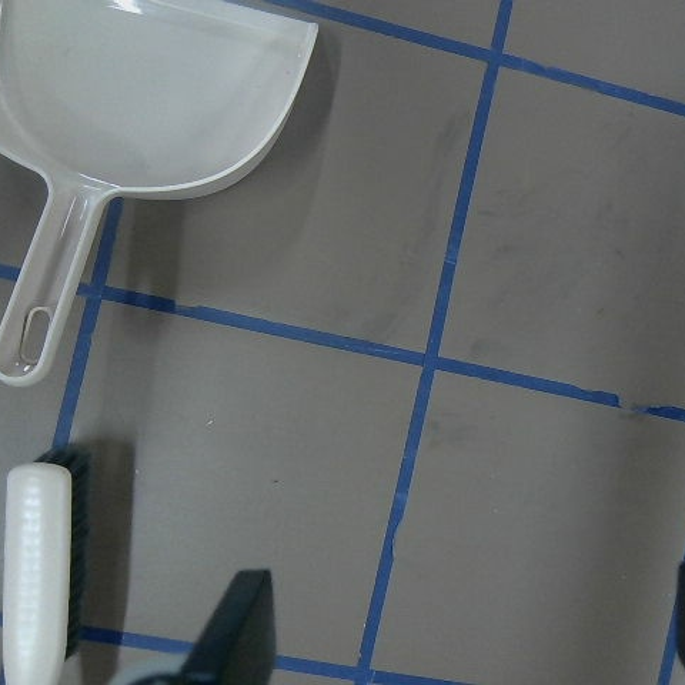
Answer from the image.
How far apart sideways are the gripper tips and the brush near [36, 572], and in what direction?
0.255 m to the left
Q: lateral offset of the dustpan near [137, 100] from the end effector's fingertips.
0.216 m to the left
how much further does the gripper need to advance to be level with the brush near [36, 572]
0.243 m
